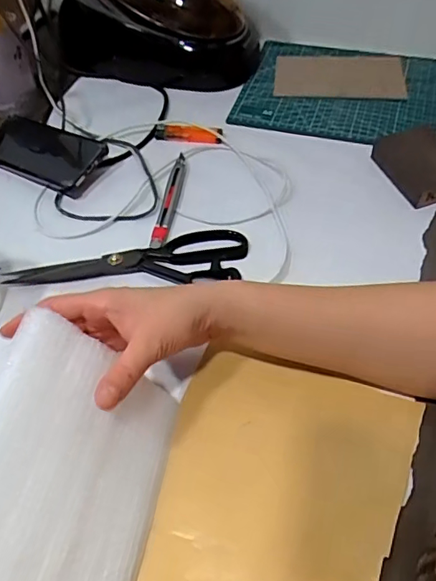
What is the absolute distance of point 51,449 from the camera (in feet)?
1.009

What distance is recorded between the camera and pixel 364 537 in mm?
351

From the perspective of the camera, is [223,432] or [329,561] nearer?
[329,561]

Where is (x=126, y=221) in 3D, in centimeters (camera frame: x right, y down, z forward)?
(-10.2, -7.5, 55.1)

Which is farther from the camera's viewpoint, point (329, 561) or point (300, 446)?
point (300, 446)

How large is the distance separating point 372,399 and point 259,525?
0.467 feet

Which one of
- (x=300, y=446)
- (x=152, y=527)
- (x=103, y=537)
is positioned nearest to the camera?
(x=103, y=537)

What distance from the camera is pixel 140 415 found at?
1.250 ft

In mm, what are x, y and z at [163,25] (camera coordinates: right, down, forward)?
(-73, -346, 668)

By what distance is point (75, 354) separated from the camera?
34.3 cm

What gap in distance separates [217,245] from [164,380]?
166mm

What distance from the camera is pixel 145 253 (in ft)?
1.683

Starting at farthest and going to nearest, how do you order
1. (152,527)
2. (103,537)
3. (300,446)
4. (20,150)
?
(20,150)
(300,446)
(152,527)
(103,537)

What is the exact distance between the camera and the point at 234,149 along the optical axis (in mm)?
630

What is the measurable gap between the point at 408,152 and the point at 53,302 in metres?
0.421

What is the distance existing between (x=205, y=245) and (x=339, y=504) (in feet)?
0.908

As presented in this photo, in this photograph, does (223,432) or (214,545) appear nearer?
(214,545)

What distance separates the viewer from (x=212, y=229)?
0.551 metres

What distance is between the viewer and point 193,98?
0.725m

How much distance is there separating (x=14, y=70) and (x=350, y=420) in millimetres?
573

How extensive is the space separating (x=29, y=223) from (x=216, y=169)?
22.9 cm

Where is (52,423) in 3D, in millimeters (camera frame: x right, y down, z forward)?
(-108, 87, 316)

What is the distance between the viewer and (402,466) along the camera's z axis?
38.3 cm
